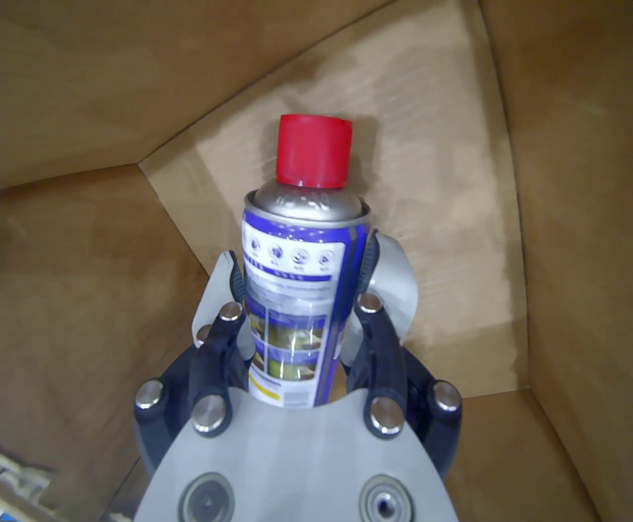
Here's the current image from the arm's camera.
Operator: Tell me whether the surface at (309, 384) is closer to the camera than the spray can at (296, 232).
Robot: no
Operator: Find the depth of the surface at (333, 61). Measure in mm. Digits only.
Robot: 115
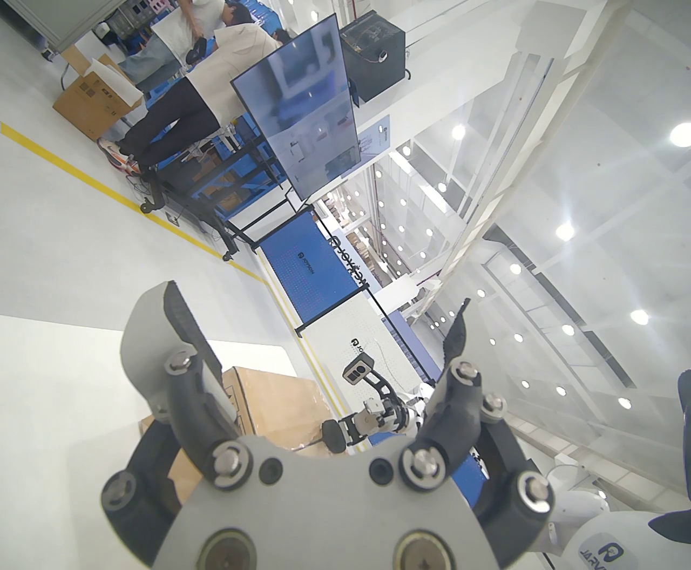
Operator: Tell me whether the box at (269, 398) is closer to the camera than the surface at (313, 268).
Robot: yes
Operator: Find the depth of the surface at (83, 329). Measure in mm. Digits only.
Robot: 336
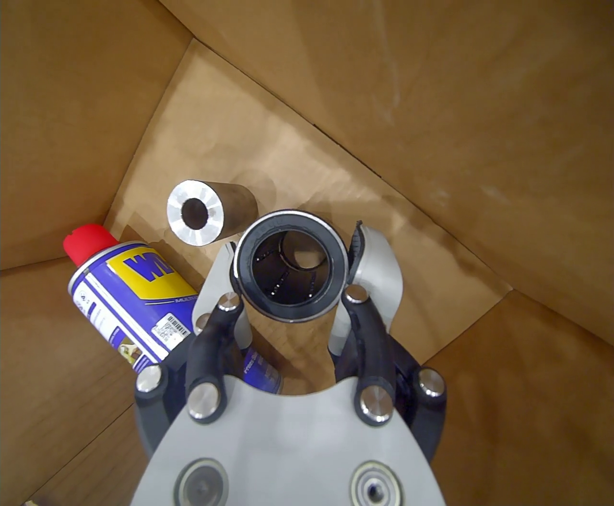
Operator: Tell me whether the surface at (54, 335) is closer to the camera than the surface at (425, 179).
Robot: no
Operator: Find the depth of the bearing at (331, 288). Measure in mm. Digits only.
Robot: 94
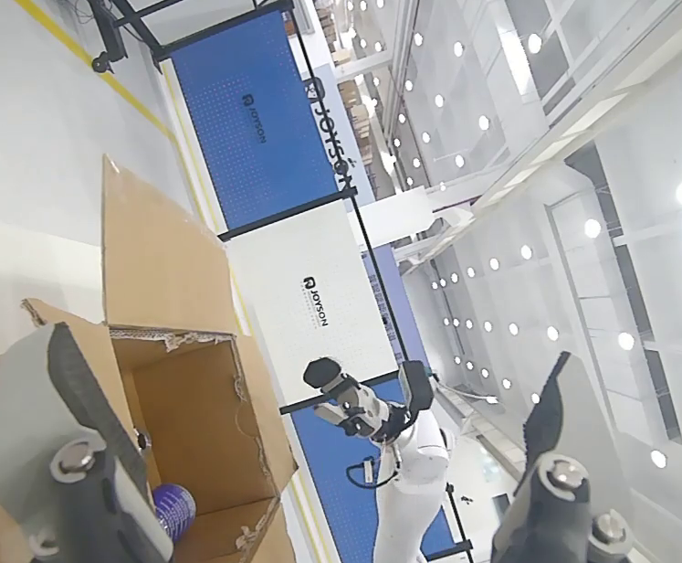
Operator: Tell me whether the surface at (297, 143) is closer to the camera than the box at (183, 432).
Robot: no
Operator: Find the depth of the surface at (302, 489). Measure in mm. Digits only.
Robot: 3238
